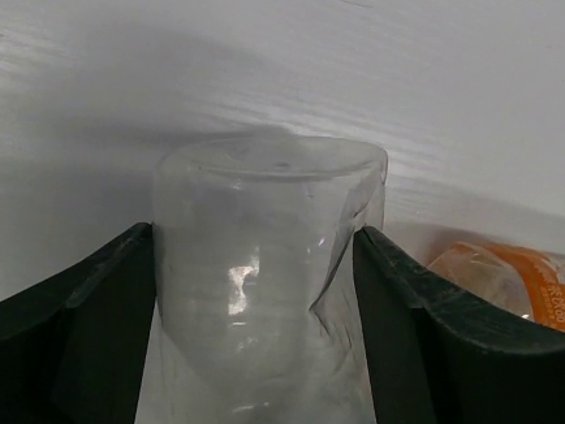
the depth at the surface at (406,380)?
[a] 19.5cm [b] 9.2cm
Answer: b
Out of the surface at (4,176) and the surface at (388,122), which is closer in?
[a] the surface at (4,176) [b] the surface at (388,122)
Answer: a
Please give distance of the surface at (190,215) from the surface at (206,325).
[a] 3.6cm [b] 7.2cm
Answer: a
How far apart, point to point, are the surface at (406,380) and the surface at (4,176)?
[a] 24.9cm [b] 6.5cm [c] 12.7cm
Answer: c
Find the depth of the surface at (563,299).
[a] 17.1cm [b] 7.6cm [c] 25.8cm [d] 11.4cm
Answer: a
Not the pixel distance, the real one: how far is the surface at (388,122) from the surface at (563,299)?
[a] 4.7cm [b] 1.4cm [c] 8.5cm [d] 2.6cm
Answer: c
